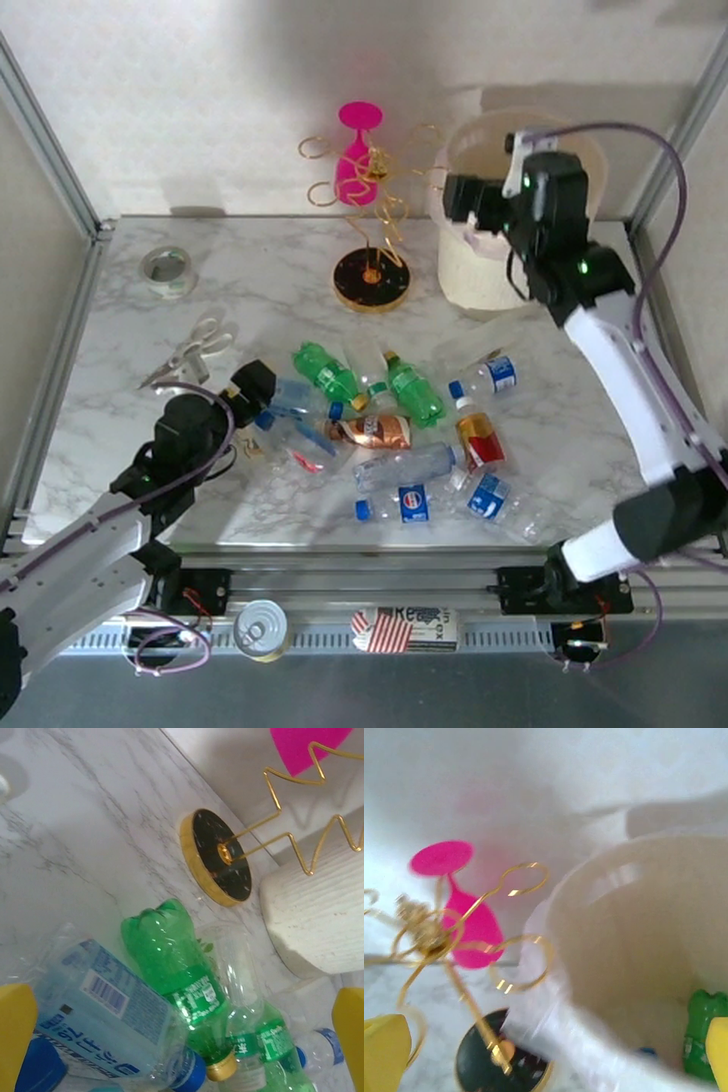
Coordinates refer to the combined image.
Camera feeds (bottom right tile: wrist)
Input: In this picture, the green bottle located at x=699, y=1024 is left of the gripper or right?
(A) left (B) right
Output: B
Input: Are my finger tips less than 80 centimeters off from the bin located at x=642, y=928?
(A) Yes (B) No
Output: A
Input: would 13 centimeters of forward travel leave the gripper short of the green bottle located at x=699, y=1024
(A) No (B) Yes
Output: B
